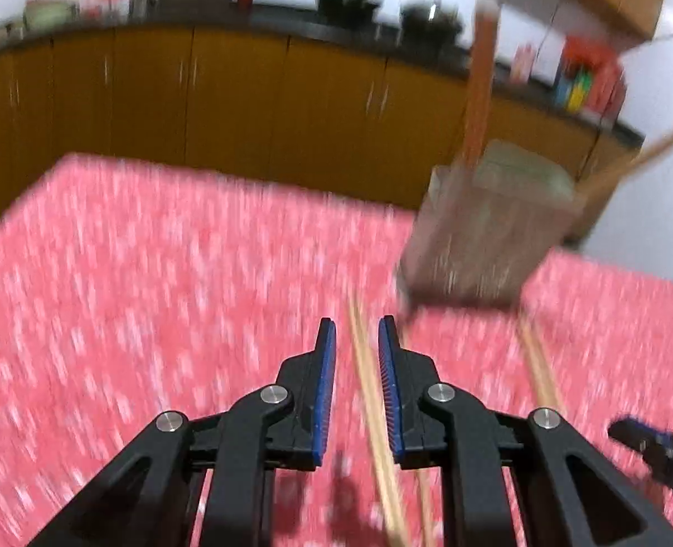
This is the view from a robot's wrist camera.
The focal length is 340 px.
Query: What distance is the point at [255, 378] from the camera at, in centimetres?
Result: ~23.3cm.
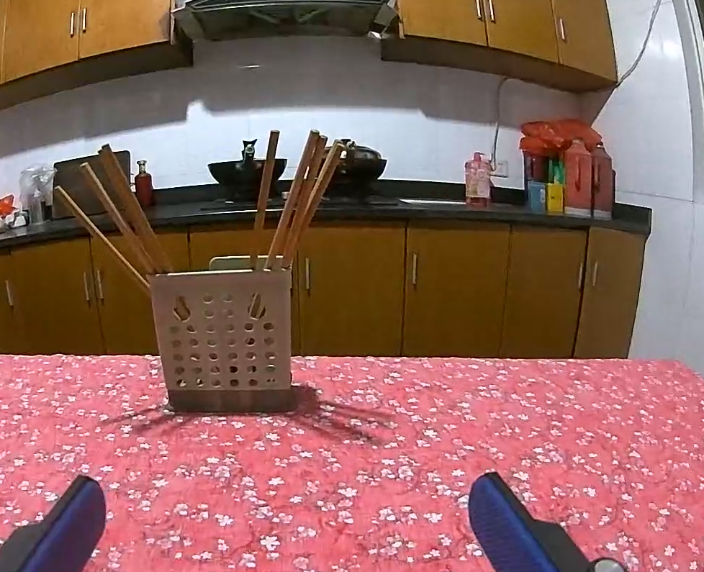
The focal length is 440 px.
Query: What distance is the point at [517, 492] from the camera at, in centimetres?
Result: ~30.5cm.
